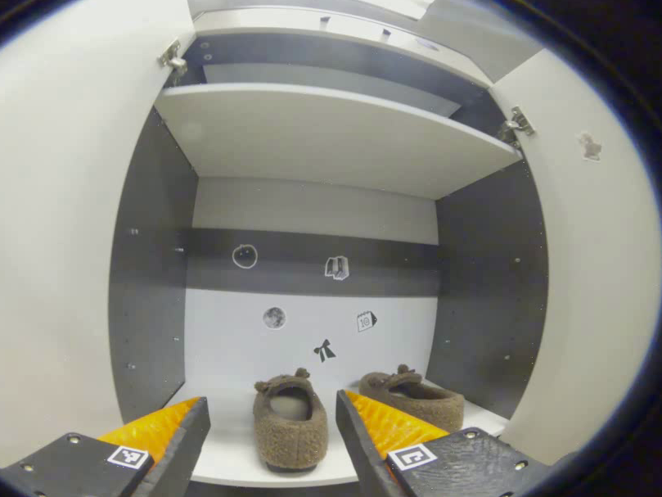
Measure how far the surface at [394, 330] and the surface at [254, 93] are from each other. Report lengths in millimetres.
479 mm
depth of the surface at [147, 315]
Report lengths in millimetres.
238 mm
Would the surface at [245, 107] be farther from the viewpoint than the surface at [343, 81]?
No
